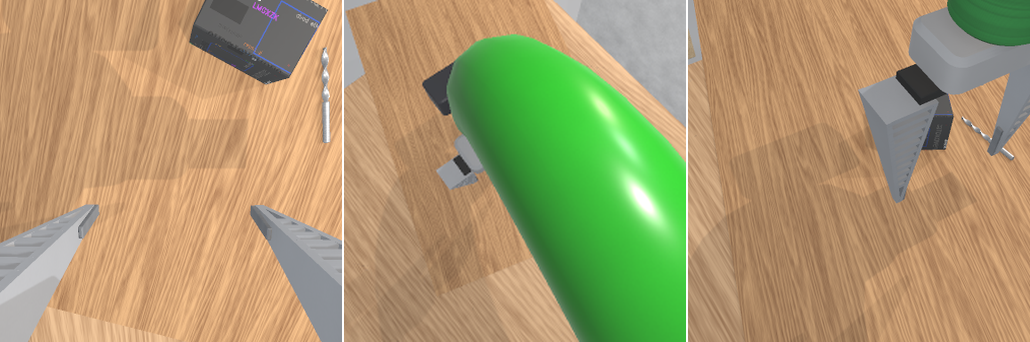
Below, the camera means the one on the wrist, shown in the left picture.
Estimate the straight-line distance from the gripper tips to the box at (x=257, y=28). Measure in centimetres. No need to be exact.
Around 11 cm to the box at (x=257, y=28).
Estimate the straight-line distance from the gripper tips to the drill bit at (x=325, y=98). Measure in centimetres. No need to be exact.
Around 15 cm to the drill bit at (x=325, y=98).
